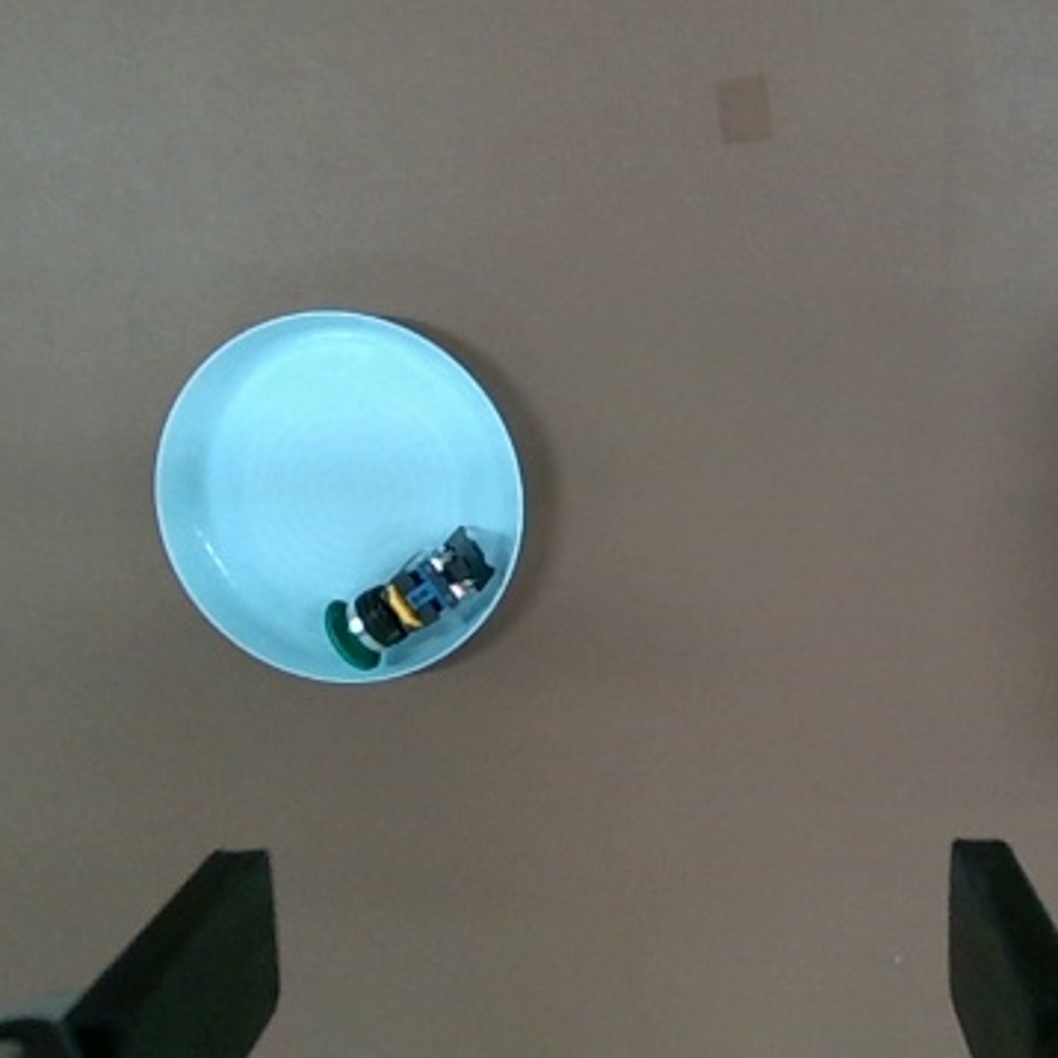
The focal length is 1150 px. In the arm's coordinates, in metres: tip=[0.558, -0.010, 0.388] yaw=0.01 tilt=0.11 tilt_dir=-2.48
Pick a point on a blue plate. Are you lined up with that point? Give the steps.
Blue plate: at (299, 453)
Spot straight below the gripper: (740, 437)
Error right in the image ≈ -0.220 m
Error up in the image ≈ -0.005 m
Image right, in the arm's axes = (cos(yaw), sin(yaw)) = (cos(0.01), sin(0.01)) = (1.000, 0.010)
Image up, in the arm's axes = (-sin(yaw), cos(yaw)) = (-0.010, 1.000)
Move = error right * image right + error up * image up = -0.220 * (1.000, 0.010) + (-0.005) * (-0.010, 1.000) = (-0.220, -0.007) m
New position = tip + move = (0.558, -0.010) + (-0.220, -0.007) = (0.338, -0.017) m
Length of the move = sqrt((-0.220)^2 + (-0.007)^2) = 0.220 m
Lined up (within 0.02 m)? 0.220 >= 0.02, so no
